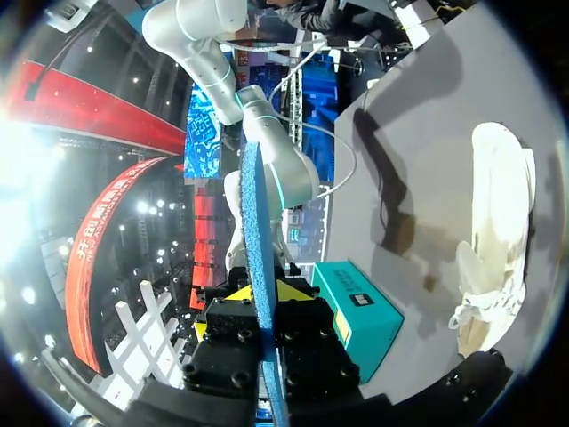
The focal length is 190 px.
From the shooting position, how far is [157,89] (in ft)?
12.691

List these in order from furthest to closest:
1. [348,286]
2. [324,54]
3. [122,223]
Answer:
[122,223] → [324,54] → [348,286]

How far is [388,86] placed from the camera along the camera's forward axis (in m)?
0.359

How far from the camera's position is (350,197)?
683mm

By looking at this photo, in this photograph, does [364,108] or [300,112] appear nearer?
[364,108]

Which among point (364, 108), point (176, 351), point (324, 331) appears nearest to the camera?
point (324, 331)

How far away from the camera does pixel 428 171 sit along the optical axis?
11.05 inches

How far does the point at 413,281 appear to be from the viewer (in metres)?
0.304

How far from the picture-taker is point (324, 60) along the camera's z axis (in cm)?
179.0

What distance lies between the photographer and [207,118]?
1996mm

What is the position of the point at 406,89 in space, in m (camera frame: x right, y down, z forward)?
(0.304, -0.292, 0.294)

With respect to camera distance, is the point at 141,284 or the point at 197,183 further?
the point at 197,183

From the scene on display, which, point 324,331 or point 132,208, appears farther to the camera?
point 132,208

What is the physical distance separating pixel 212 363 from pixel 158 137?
524.2cm

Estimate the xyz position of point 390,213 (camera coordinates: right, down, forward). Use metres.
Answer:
(0.290, 0.003, 0.423)

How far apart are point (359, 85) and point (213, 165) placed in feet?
6.675

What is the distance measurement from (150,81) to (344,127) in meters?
6.076

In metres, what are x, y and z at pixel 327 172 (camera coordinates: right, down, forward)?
(0.584, -0.480, 2.136)

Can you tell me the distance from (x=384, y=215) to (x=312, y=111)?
6.609ft

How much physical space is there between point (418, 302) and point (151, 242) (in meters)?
6.105

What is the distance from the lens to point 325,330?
68 millimetres

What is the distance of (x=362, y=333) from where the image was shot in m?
0.299

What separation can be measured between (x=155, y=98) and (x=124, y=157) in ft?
6.578
